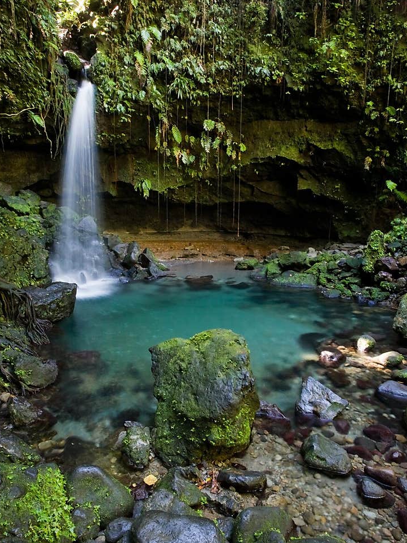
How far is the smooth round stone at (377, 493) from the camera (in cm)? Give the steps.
Edges: (358, 481), (391, 507)
Physical size ≈ 38.4 cm
Size in pixels = sqrt((391 - 358)^2 + (507 - 481)^2) = 42 px
Focal length ≈ 370 px
Depth = focal length * physical size / size in pixels = 370 * 38.4 / 42 = 338.3 cm
